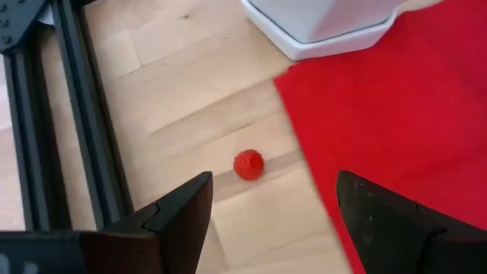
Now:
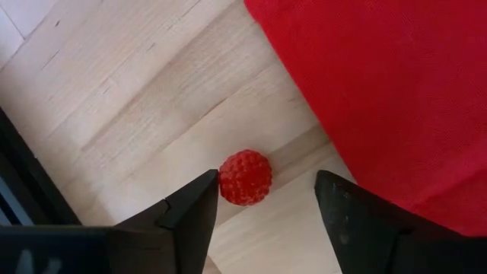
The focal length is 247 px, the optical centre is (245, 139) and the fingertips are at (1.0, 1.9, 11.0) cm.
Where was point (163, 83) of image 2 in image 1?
[215, 108]
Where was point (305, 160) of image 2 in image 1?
[287, 167]
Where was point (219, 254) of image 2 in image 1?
[219, 219]
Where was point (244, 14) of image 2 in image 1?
[272, 85]
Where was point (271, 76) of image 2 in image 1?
[279, 118]
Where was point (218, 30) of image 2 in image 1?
[257, 89]
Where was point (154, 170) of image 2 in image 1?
[191, 155]
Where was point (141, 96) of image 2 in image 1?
[199, 112]
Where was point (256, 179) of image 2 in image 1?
[258, 168]
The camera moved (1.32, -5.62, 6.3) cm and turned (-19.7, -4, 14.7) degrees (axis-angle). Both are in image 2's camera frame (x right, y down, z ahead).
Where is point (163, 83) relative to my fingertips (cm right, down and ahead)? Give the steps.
In image 1: (215, 108)
Lens distortion: small
Without the rotation = (215, 108) rotated by (19.7, 4, -14.7) degrees = (211, 23)
Parallax in y = 23 − 83 = -60 px
Pixels from centre = 23 − 139 = -116 px
Depth = (focal length × move down − pixels from centre × move ahead) / parallax = (247 × (-5.62) − (-116) × 6.3) / (-60) = (-1388.14 − (-730.8)) / (-60) = -657.34 / (-60) = 11.0 cm
Right of the camera = (x − centre x) × depth / focal length = (163 − 245) × 11.0 / 247 = -3.7 cm
Down from the camera = (y − centre y) × depth / focal length = (83 − 139) × 11.0 / 247 = -2.5 cm
From the fingertips = (right, down, depth) − fingertips = (-3.7, -2.5, 11.0) − (1.0, 1.9, 11.0) = (-4.7, -4.4, 0.0) cm
Between the fingers? no
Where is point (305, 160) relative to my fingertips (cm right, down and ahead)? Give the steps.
In image 1: (287, 167)
Lens distortion: small
Without the rotation = (287, 167) rotated by (19.7, 4, -14.7) degrees = (301, 67)
Parallax in y = 67 − 160 = -93 px
Pixels from centre = 67 − 139 = -72 px
Depth = (focal length × move down − pixels from centre × move ahead) / parallax = (247 × (-5.62) − (-72) × 6.3) / (-93) = (-1388.14 − (-453.6)) / (-93) = -934.54 / (-93) = 10.0 cm
Right of the camera = (x − centre x) × depth / focal length = (305 − 245) × 10.0 / 247 = 2.4 cm
Down from the camera = (y − centre y) × depth / focal length = (160 − 139) × 10.0 / 247 = 0.9 cm
From the fingertips = (right, down, depth) − fingertips = (2.4, 0.9, 10.0) − (1.0, 1.9, 11.0) = (1.4, -1.0, -1.0) cm
Between the fingers? maybe
